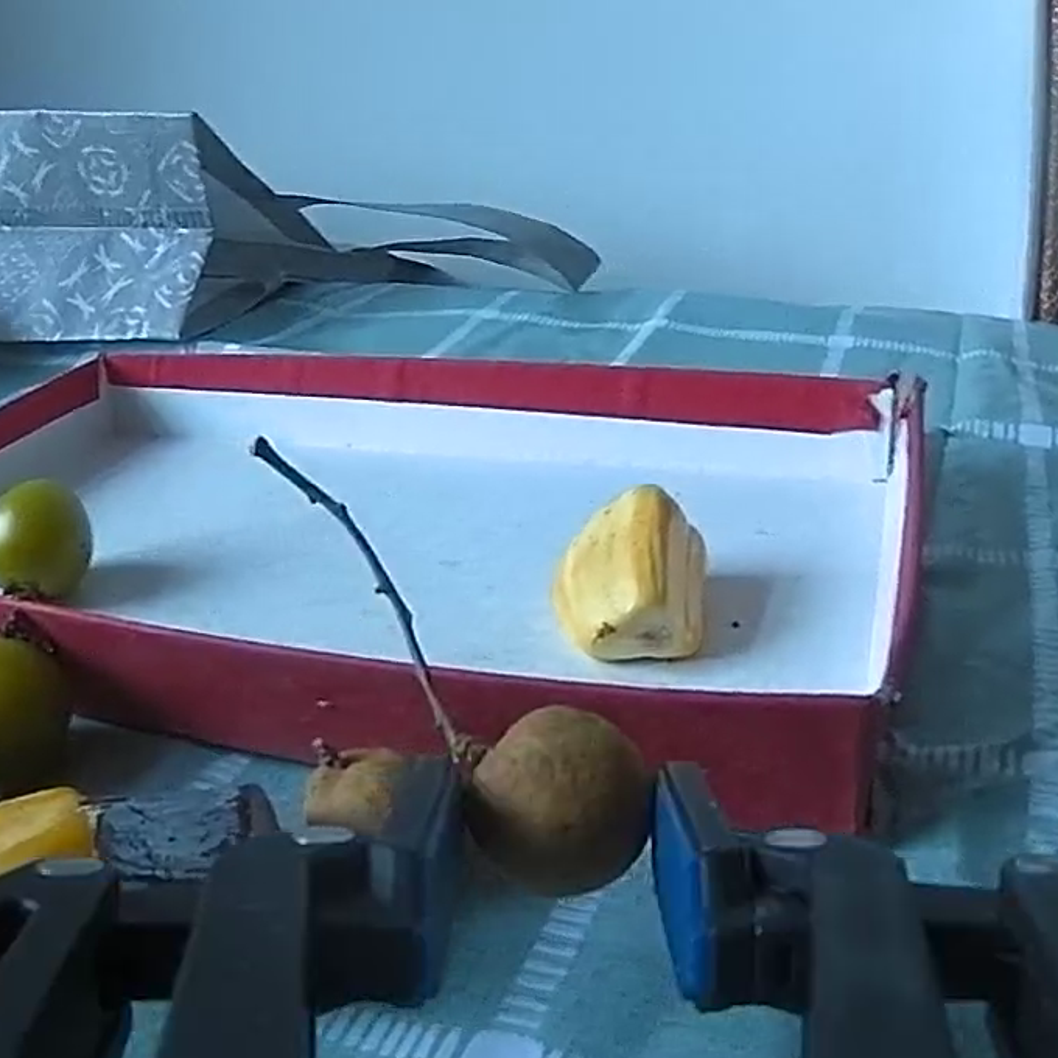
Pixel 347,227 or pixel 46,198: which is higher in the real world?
Pixel 46,198 is higher.
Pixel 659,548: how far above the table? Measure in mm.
It's 27 millimetres up.
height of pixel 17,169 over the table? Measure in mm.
Its height is 100 millimetres.
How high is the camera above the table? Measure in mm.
The camera is at 159 millimetres.
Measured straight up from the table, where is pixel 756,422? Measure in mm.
It's 18 millimetres up.
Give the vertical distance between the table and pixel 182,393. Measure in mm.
It's 17 millimetres up.
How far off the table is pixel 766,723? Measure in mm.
It's 31 millimetres up.
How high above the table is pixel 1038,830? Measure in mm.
Its height is 0 millimetres.
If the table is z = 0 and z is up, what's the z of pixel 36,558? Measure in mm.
Its height is 22 millimetres.
